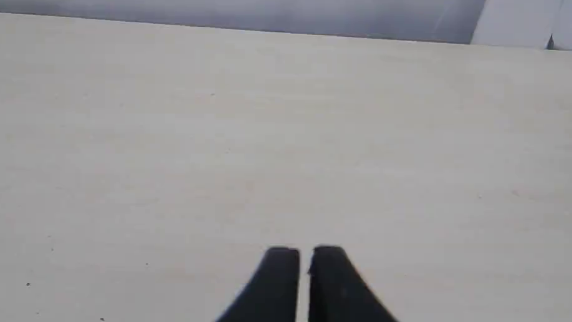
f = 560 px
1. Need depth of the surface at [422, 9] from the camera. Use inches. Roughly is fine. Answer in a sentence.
From where the picture was taken, the surface at [422, 9] is about 28 inches away.
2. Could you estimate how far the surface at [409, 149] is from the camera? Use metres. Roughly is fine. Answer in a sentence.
Seen from the camera, the surface at [409, 149] lies at a depth of 0.49 metres.
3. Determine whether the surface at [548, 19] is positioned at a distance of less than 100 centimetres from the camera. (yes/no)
yes
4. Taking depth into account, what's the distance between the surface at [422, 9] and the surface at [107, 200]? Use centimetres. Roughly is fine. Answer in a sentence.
The distance of the surface at [422, 9] from the surface at [107, 200] is about 49 centimetres.
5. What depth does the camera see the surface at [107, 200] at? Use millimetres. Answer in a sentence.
The surface at [107, 200] is at a depth of 399 millimetres.
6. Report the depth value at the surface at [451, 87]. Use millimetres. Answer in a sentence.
From the viewpoint of this photo, the surface at [451, 87] is 610 millimetres away.
